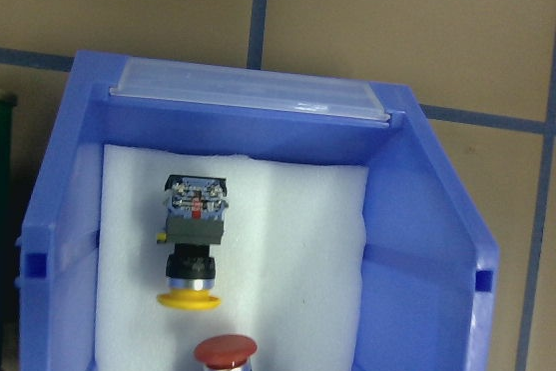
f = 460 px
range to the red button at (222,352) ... 11 inches
